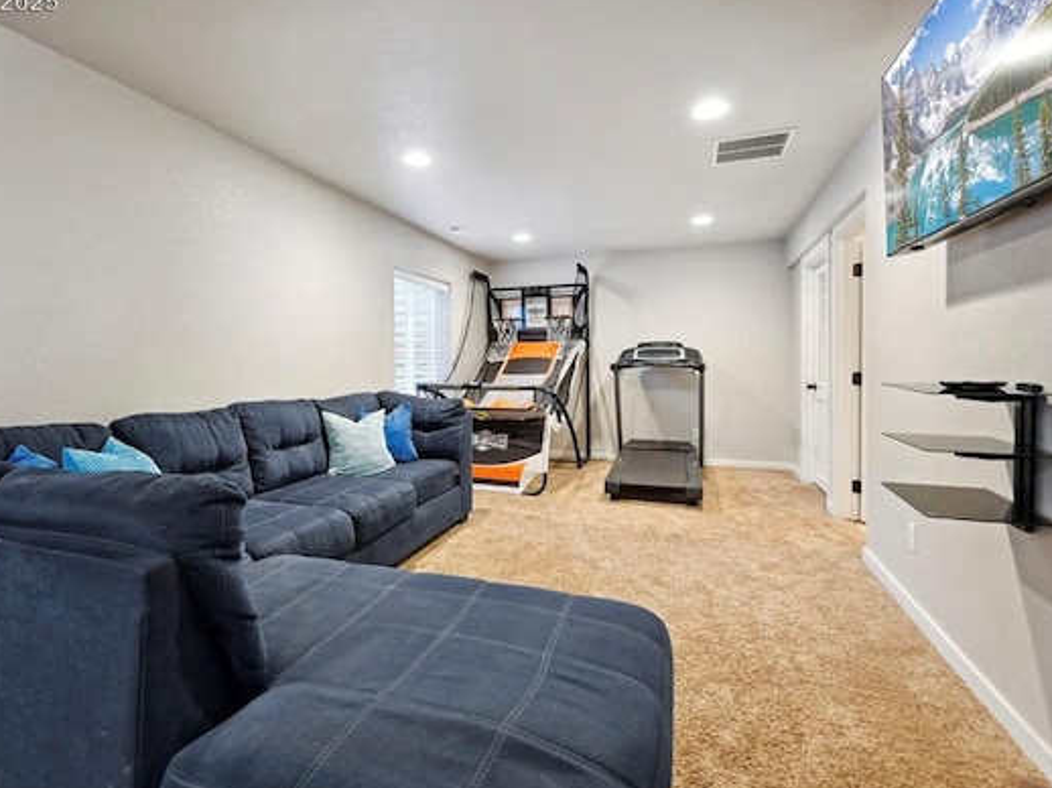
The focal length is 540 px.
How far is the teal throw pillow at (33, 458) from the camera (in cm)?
171.1
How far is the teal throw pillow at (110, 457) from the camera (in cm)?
196.6
